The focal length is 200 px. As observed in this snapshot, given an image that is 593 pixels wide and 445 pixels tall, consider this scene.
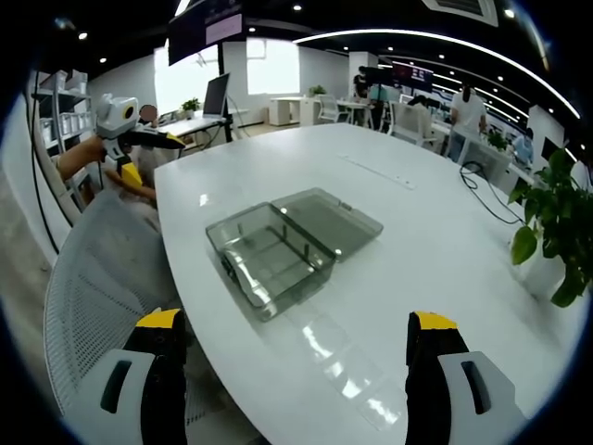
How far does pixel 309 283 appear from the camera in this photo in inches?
8.71

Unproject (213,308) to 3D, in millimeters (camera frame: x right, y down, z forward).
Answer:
(-110, 107, 225)

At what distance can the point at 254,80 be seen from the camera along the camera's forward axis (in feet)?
12.824

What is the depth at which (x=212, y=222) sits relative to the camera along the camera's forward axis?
36.3 cm

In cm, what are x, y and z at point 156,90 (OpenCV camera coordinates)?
(-317.9, -307.3, 272.4)

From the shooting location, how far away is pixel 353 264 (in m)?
0.283

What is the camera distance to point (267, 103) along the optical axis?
442.4 cm

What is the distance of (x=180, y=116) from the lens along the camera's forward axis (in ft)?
7.945

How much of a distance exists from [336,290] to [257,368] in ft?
0.469

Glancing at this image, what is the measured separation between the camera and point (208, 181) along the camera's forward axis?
1.659 ft

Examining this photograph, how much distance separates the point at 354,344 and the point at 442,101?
22.361ft

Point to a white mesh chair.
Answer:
(103, 279)

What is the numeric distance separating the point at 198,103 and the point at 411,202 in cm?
355.5

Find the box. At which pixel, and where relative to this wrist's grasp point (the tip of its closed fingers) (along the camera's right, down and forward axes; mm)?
[288, 245], offset (-18, -32, 187)

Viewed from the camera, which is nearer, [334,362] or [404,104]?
[334,362]

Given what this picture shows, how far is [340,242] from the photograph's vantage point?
10.91 inches

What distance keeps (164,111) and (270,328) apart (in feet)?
16.465

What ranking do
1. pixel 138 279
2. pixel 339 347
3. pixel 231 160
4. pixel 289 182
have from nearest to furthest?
1. pixel 339 347
2. pixel 138 279
3. pixel 289 182
4. pixel 231 160

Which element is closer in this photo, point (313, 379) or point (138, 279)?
point (313, 379)
